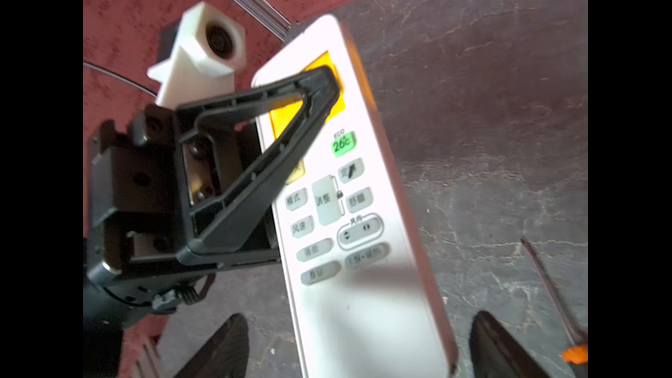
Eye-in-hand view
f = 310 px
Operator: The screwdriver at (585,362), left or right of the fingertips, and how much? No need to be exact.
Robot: 143 mm right
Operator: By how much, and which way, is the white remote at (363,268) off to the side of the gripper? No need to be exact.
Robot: 4 mm right
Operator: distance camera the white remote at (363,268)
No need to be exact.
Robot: 101 mm
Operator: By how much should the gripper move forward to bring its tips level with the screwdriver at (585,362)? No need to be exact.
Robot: 51 mm
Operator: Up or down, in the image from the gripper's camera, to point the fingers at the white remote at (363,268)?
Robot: Up
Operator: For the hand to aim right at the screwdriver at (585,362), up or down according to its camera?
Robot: Down
